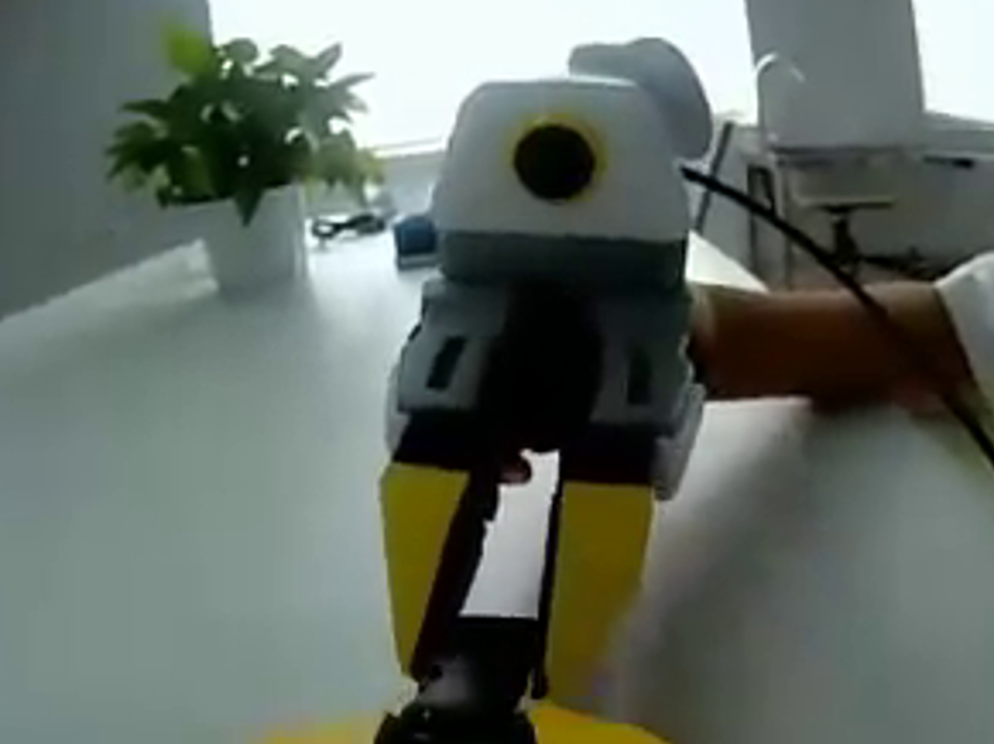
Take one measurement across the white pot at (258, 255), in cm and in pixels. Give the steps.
Real size ≈ 13.5 cm
Edge pixels: (205, 254), (303, 235)
Size in the image = √((303 − 205)² + (254 − 235)²) = 100 px
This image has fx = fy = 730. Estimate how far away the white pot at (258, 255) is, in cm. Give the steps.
Distance = focal length × real size ÷ size in the image = 730 × 13.5 ÷ 100 = 98.5 cm
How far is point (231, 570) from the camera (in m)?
0.303
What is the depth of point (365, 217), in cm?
141.1
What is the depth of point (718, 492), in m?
0.309
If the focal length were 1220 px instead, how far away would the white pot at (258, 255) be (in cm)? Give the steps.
Distance = focal length × real size ÷ size in the image = 1220 × 13.5 ÷ 100 = 164.7 cm
